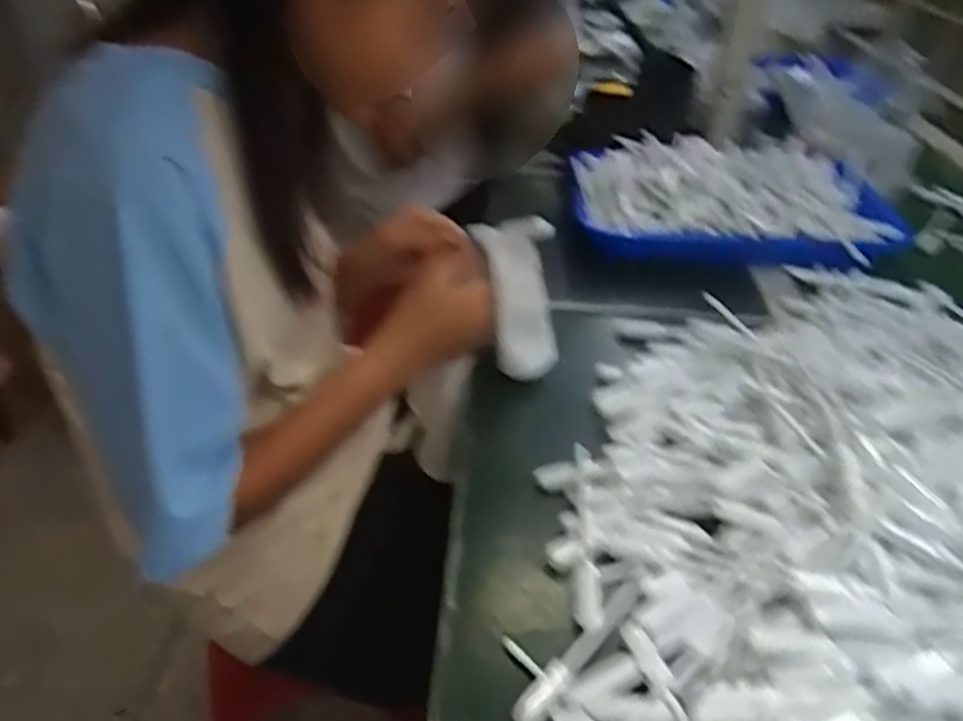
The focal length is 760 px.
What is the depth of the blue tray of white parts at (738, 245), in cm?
90.2
